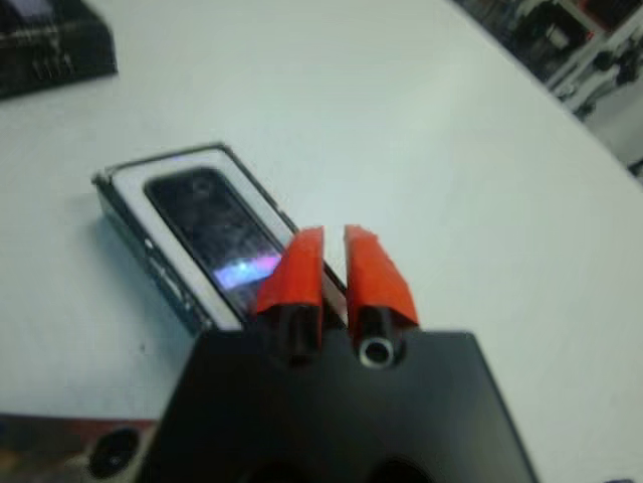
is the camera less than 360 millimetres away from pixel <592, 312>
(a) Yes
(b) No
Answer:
a
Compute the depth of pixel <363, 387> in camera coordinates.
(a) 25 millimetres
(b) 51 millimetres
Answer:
b
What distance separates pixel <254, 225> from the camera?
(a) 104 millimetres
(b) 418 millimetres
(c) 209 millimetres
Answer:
a
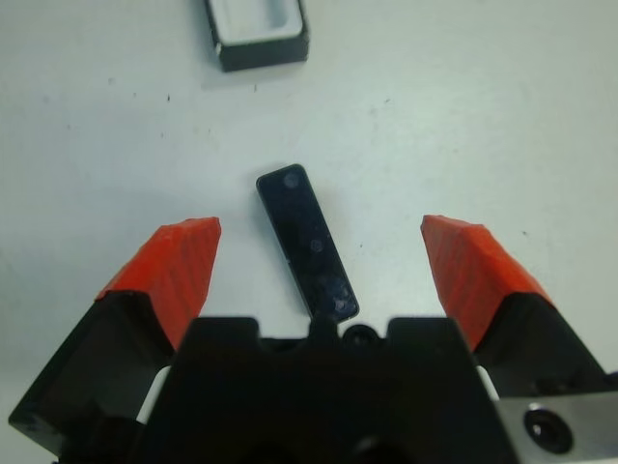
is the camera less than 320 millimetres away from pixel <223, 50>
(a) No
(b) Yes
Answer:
b
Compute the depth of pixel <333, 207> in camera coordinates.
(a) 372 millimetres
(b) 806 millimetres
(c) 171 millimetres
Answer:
c
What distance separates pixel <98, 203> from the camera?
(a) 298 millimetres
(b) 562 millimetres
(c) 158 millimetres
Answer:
c
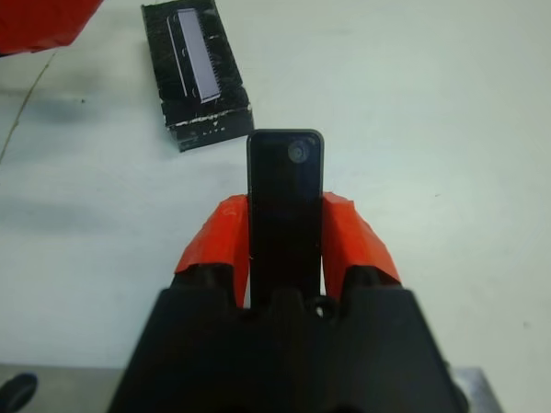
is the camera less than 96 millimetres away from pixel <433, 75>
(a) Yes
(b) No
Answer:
b
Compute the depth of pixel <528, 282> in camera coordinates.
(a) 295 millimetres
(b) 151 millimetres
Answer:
b
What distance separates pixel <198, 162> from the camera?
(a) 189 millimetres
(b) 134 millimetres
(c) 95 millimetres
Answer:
a
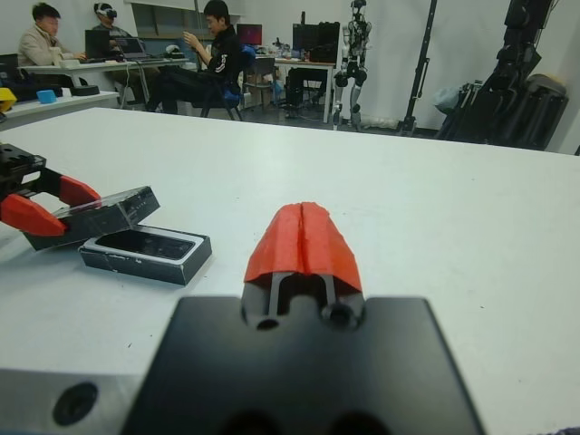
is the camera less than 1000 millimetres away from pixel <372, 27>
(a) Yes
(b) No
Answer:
b
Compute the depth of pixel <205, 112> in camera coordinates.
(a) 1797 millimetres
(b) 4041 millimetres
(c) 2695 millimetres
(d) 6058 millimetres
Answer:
c
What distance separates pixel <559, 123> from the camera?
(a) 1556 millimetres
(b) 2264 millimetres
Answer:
b
